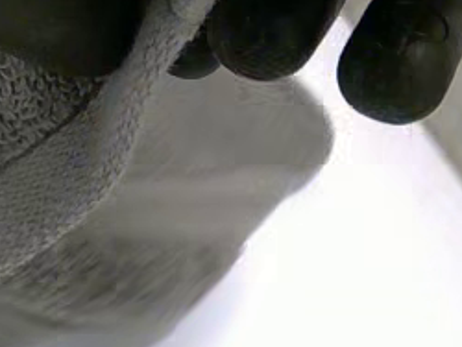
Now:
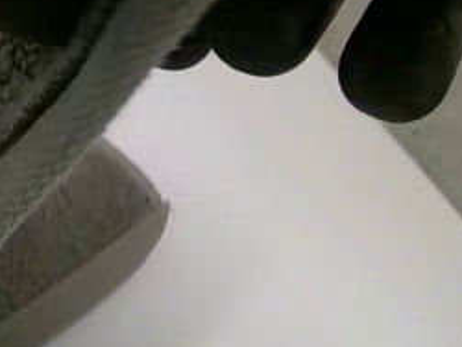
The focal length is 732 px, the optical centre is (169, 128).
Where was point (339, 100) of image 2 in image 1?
out of view
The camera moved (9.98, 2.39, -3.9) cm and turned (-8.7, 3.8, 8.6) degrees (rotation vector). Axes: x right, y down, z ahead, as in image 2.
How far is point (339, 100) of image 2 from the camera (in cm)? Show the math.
Match in image 1: out of view, so can't triangulate
Depth by eye ≈ 63.7 cm
